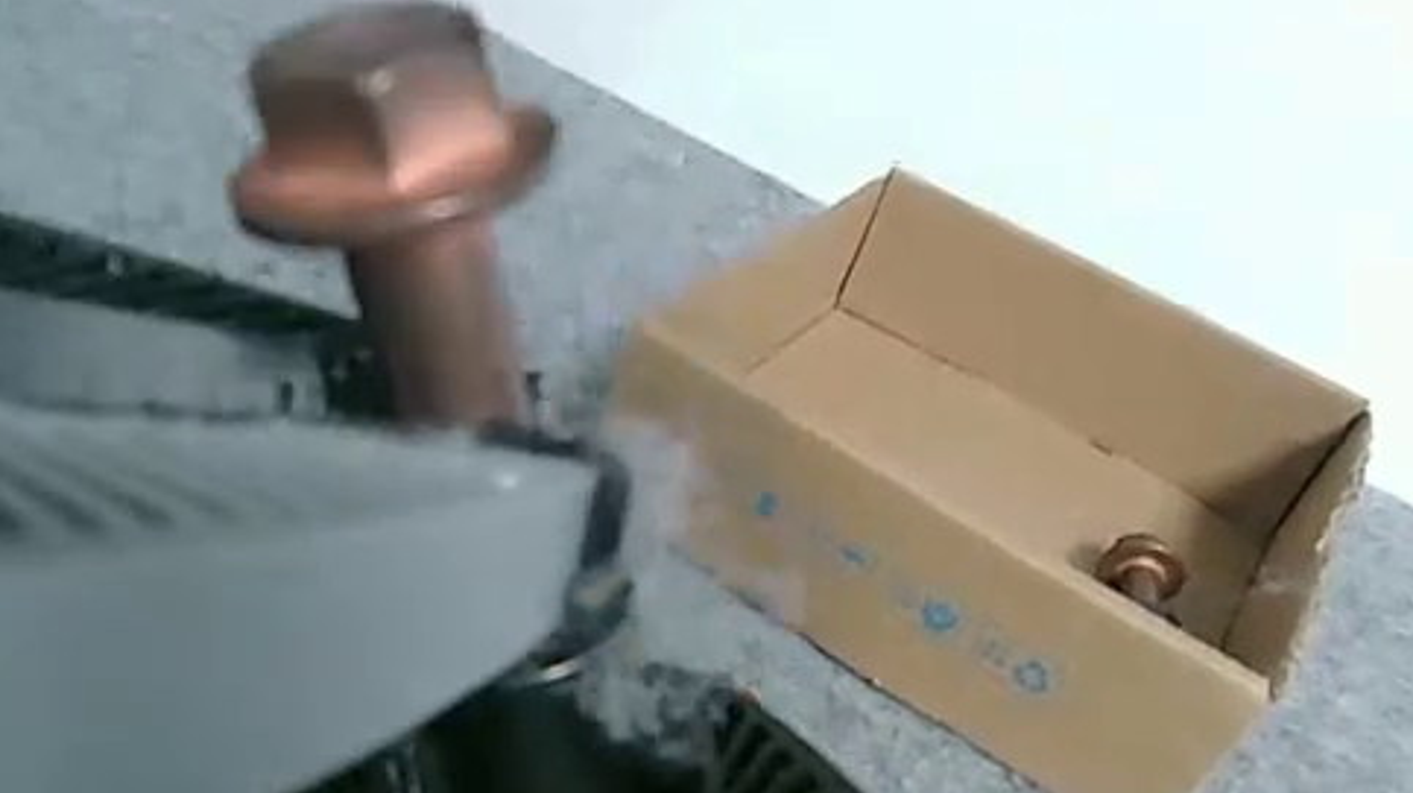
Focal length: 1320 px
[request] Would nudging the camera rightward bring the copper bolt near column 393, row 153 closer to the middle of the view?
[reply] no
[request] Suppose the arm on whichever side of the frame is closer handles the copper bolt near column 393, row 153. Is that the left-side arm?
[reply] yes
